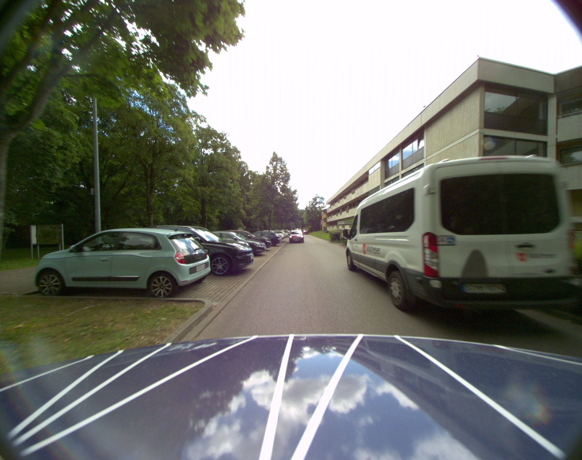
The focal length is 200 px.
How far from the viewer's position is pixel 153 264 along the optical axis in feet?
14.3

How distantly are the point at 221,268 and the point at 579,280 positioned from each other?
704cm

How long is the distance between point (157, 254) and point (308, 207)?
76.0 m

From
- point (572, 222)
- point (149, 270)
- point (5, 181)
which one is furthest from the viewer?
point (5, 181)

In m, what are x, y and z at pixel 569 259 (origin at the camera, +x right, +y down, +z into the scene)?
(2.69, 0.27, 1.98)

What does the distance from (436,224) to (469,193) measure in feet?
1.60

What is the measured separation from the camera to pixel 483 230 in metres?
2.09

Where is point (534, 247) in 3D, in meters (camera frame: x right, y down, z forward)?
(2.37, 0.15, 2.00)

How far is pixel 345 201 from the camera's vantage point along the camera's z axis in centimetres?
3946

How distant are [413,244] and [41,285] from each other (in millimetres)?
7427

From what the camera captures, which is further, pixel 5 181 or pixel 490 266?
pixel 5 181

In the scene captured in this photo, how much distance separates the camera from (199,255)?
5430 millimetres

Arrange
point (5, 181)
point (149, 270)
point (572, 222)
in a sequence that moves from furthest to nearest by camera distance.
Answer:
point (5, 181) > point (149, 270) > point (572, 222)

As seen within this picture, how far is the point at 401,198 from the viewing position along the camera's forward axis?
353 centimetres

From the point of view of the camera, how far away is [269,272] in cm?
834

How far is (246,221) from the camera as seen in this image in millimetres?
56348

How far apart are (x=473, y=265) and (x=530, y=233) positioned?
0.63 metres

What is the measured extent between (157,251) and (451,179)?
17.7 feet

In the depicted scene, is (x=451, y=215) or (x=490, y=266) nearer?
(x=490, y=266)

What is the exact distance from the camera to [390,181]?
20818 millimetres

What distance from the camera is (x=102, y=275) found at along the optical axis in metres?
4.39

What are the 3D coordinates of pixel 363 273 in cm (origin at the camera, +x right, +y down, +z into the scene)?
(203, 116, 581)
